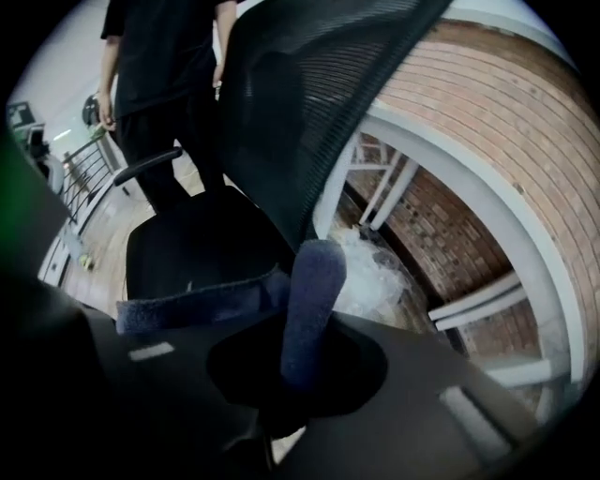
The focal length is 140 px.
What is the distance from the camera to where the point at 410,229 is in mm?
761

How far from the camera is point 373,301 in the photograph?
639 millimetres

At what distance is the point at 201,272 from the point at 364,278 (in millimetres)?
710

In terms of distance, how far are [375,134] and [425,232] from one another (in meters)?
0.692

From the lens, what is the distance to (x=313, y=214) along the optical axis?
0.159m

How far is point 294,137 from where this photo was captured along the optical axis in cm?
12.6

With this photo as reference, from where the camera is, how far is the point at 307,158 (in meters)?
0.127

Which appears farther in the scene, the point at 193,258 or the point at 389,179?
the point at 389,179

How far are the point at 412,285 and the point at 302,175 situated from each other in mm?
998

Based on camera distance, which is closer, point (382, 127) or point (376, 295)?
point (382, 127)

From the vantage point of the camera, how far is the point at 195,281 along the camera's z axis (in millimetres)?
257

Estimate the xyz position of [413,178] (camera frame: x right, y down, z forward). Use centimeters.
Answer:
(63.3, -35.0, 64.7)

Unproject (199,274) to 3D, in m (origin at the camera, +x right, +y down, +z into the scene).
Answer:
(-0.231, 0.077, 0.268)

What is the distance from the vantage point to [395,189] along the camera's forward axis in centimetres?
73.5

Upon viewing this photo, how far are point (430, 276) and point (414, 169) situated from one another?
624 mm

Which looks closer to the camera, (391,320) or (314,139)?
(314,139)

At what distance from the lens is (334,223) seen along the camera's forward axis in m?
1.024

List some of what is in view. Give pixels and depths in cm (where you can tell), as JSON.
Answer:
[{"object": "seat", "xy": [198, 246], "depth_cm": 31.2}, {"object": "dark blue cloth", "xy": [309, 306]}]
